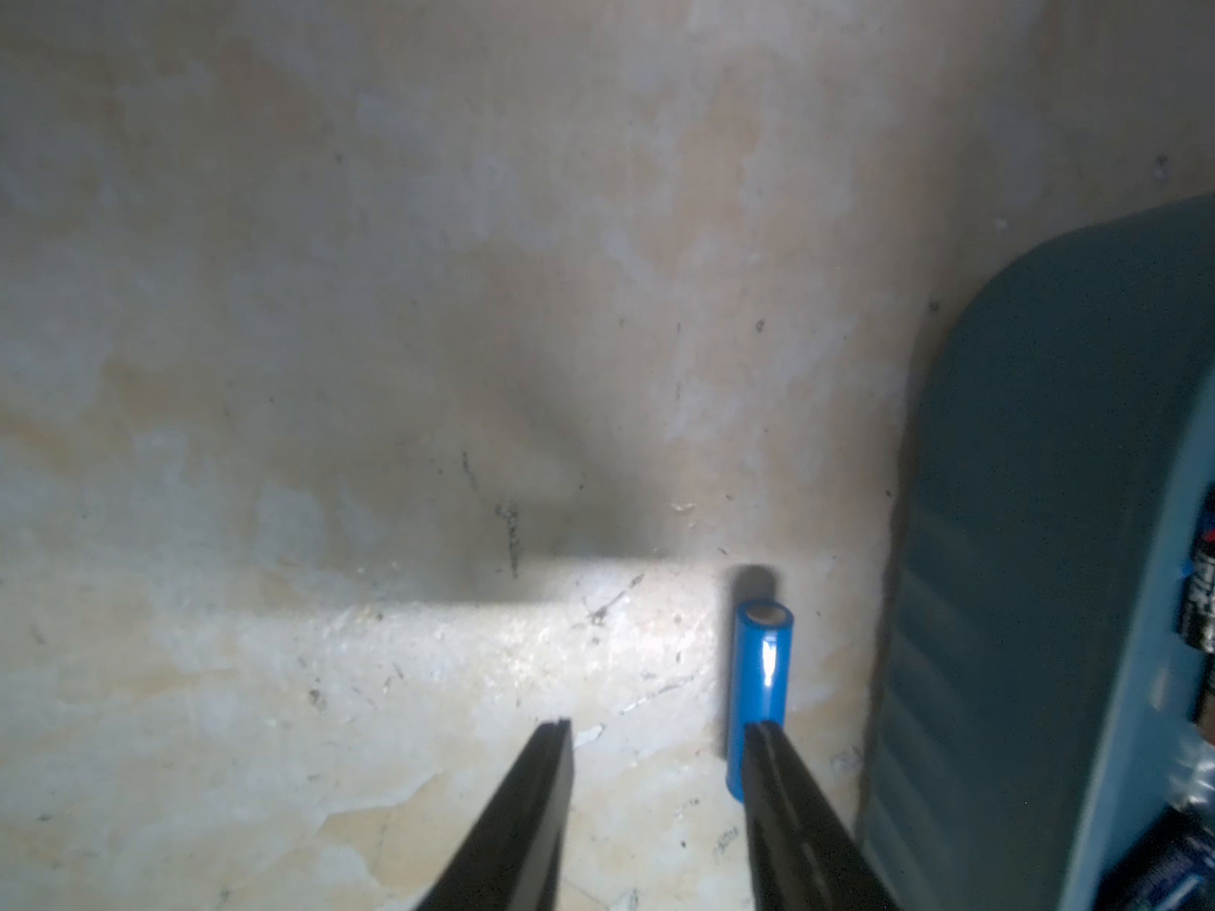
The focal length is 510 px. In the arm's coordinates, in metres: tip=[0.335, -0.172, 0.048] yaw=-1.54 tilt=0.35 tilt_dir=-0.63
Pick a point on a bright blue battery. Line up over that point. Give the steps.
Bright blue battery: at (762, 618)
Where the gripper would land: (645, 645)
Error right in the picture ≈ 0.027 m
Error up in the picture ≈ 0.008 m
Picture right, in the arm's axes = (cos(yaw), sin(yaw)) = (cos(-1.54), sin(-1.54)) = (0.031, -1.000)
Picture up, in the arm's axes = (-sin(yaw), cos(yaw)) = (1.000, 0.031)
Move = error right × picture right + error up × picture up = 0.027 × (0.031, -1.000) + 0.008 × (1.000, 0.031) = (0.009, -0.027) m
Target = tip + move = (0.335, -0.172) + (0.009, -0.027) = (0.344, -0.199) m
Length of the move = √(0.009² + (-0.027)²) = 0.028 m
Lined up already (within 0.02 m)? 0.028 ≥ 0.02, so no
